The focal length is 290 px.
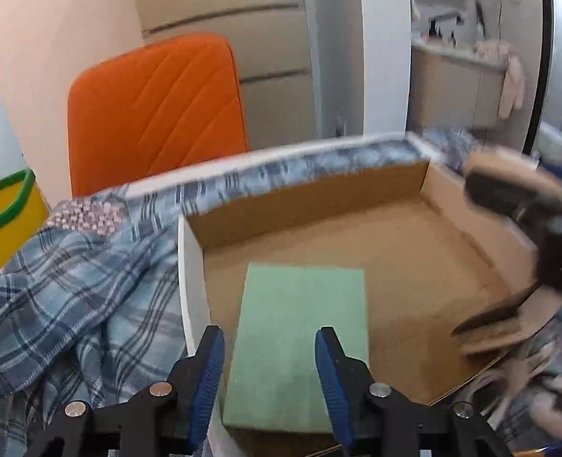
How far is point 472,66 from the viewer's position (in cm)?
104.6

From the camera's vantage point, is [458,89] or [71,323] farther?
[458,89]

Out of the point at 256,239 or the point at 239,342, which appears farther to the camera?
the point at 256,239

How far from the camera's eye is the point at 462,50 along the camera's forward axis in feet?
4.23

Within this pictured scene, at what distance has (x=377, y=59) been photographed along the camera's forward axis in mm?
989

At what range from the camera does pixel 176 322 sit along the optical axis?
192 millimetres

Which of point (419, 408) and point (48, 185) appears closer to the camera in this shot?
point (419, 408)

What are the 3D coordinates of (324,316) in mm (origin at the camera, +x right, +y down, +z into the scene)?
(23, 46, 149)

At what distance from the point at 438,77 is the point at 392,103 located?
0.29m

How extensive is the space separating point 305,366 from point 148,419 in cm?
8.9

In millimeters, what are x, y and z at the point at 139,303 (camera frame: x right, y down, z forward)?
(-112, 57, 205)

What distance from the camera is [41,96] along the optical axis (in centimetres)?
99.0

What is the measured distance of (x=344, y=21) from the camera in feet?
3.26

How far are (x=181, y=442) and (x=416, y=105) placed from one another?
152.7 centimetres

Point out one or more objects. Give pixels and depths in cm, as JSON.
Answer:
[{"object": "tan disc", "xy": [501, 165], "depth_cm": 11.1}]

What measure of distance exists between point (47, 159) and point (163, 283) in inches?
62.81

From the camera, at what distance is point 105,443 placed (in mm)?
52

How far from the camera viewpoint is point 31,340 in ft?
0.43
